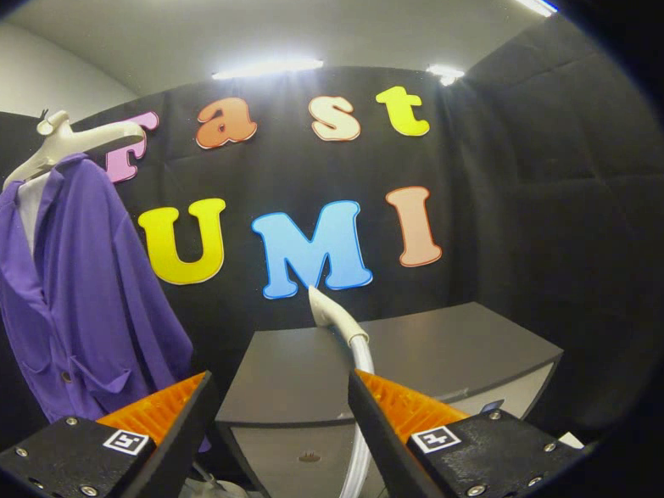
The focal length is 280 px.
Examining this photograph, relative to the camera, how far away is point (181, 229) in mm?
796

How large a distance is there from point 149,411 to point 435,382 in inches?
13.68

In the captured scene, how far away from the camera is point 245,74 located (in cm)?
85.1

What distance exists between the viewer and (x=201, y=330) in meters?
0.80

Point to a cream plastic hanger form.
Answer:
(69, 144)

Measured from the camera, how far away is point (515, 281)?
80.8 cm

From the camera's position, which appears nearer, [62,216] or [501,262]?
[62,216]

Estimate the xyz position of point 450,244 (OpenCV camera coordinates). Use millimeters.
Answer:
(420, -20, 916)

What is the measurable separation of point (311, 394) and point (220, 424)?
0.417 feet

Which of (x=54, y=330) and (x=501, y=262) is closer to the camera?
(x=54, y=330)

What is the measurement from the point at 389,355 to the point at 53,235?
0.55 m

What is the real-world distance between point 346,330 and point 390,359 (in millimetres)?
90

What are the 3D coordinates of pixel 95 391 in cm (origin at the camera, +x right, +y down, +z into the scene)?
(-31.4, 23.0, 22.6)

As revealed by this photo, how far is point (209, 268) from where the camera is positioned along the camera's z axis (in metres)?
0.80

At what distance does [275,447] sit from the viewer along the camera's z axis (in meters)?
0.25

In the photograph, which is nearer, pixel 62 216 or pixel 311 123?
pixel 62 216

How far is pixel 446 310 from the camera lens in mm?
572

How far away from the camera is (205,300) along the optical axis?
31.52 inches
